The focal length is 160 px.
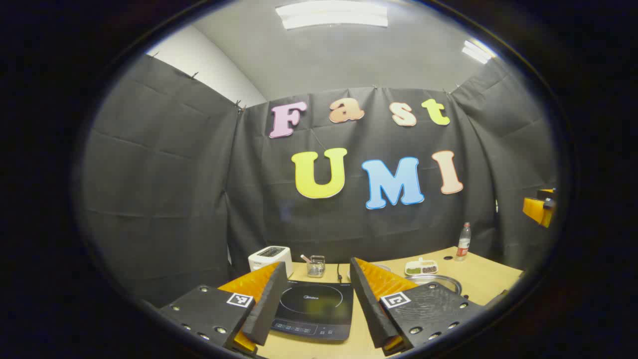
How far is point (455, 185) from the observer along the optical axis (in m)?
0.759

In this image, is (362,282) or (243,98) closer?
(362,282)

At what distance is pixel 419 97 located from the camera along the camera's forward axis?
931 millimetres

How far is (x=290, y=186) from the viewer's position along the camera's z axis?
100.9 cm

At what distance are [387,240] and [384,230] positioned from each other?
0.073 m

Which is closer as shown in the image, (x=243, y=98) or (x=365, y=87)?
(x=365, y=87)

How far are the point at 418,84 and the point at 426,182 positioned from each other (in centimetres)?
198.5

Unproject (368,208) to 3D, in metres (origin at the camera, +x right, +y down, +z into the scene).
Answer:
(0.294, 0.168, 0.905)

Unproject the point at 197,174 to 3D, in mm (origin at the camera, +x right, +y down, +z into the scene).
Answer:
(-792, -63, 819)

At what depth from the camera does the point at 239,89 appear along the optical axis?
1.636 m

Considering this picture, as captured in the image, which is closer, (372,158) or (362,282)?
(362,282)

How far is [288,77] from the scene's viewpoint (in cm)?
189.7

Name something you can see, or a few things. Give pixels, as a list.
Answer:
- induction cooktop (313, 309)

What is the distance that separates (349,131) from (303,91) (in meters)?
1.830

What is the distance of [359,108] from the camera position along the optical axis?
101.4 centimetres

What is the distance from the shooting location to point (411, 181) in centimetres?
87.0

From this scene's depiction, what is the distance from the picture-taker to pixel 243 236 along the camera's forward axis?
994 mm

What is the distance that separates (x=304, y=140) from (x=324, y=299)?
40.30 inches
